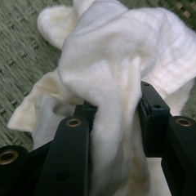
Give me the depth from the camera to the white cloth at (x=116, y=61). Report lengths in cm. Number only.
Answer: 9.4
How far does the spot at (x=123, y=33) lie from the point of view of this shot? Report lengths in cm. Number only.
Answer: 9.2
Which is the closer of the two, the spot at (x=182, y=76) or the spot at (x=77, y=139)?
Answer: spot at (x=77, y=139)
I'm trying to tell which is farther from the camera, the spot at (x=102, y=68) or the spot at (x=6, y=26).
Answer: spot at (x=6, y=26)
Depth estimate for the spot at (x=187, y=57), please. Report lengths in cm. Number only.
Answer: 11.7
